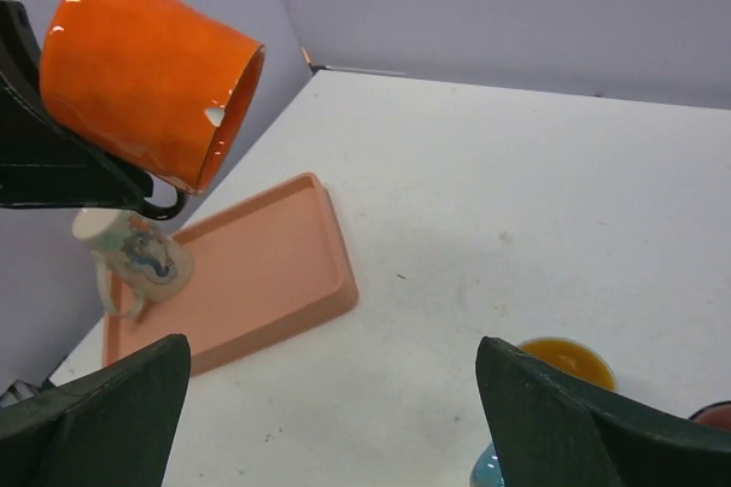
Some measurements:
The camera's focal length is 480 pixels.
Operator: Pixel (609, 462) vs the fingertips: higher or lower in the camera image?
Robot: Lower
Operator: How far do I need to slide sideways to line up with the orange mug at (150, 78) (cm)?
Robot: Left: 8.3 cm
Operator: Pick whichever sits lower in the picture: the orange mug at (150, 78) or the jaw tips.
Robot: The jaw tips
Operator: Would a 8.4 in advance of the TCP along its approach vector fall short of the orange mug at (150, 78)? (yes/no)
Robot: No
